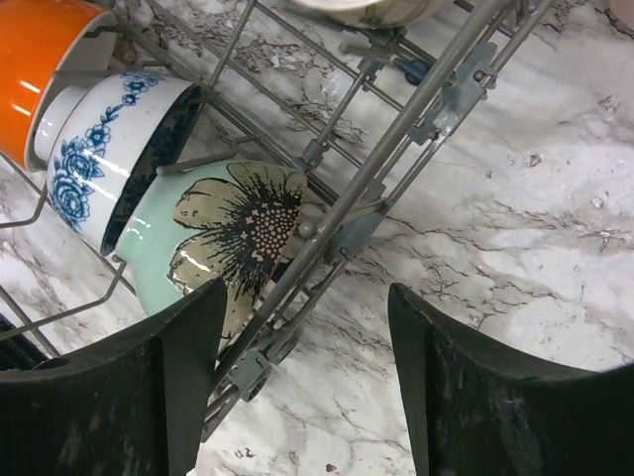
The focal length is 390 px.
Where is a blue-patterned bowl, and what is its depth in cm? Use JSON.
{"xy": [129, 128], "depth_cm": 18.4}
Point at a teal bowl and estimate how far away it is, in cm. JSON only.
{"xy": [221, 218], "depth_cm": 16.6}
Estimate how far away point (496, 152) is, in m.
0.234
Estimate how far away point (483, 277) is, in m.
0.248
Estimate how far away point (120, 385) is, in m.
0.072
